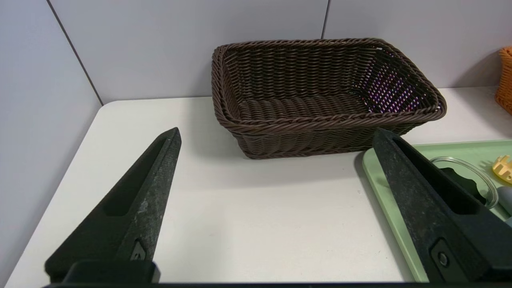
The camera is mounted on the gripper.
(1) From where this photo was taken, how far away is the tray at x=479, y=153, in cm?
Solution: 39 cm.
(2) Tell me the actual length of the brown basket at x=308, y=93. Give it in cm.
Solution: 30 cm.
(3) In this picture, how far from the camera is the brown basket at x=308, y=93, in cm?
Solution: 48 cm.
